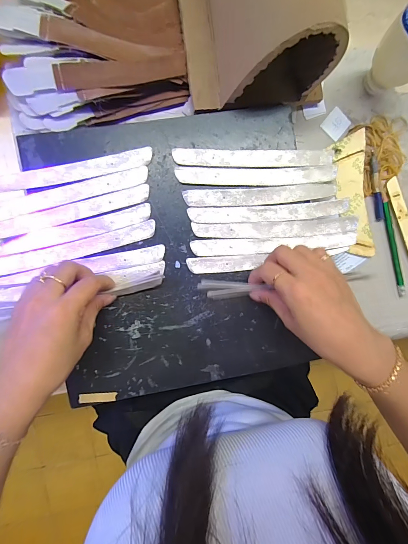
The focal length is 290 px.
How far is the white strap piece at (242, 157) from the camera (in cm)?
32.7
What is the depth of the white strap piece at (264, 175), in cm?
32.9
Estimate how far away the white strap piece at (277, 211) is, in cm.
33.3
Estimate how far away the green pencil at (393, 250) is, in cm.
39.3
